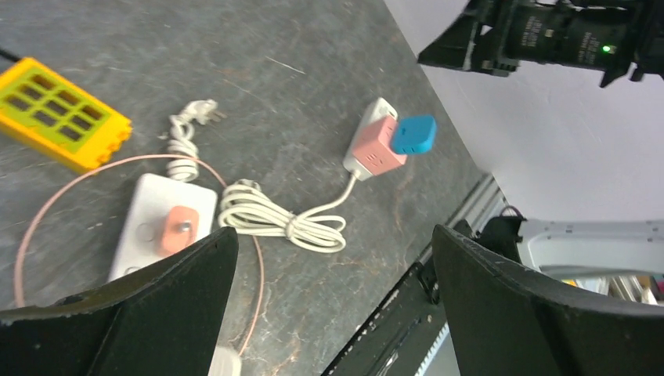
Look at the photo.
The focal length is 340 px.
Operator: Would a person facing the camera see the white power strip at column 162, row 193 to the right of the blue plug?
1: no
2: yes
Robot: 2
Operator: From the camera's view, the space between the white power strip and the blue plug lies on which side of the white power strip, right or left?
1: left
2: right
Robot: 2
